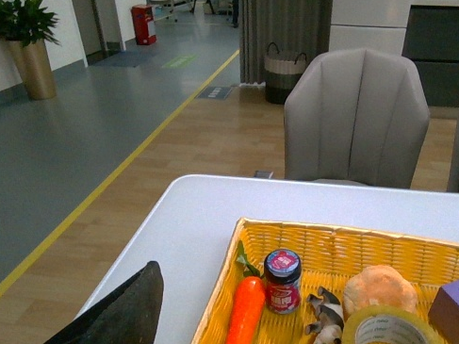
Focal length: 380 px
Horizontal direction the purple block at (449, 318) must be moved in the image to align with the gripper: left.
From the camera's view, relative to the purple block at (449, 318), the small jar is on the left.
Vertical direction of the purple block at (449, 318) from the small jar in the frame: down
